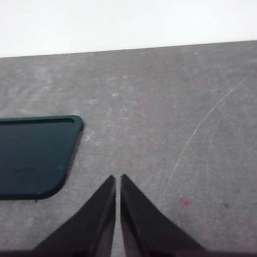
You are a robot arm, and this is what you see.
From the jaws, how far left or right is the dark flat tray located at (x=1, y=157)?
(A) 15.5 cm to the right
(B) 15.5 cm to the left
B

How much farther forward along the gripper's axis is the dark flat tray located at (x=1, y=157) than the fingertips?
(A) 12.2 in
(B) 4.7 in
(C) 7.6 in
C

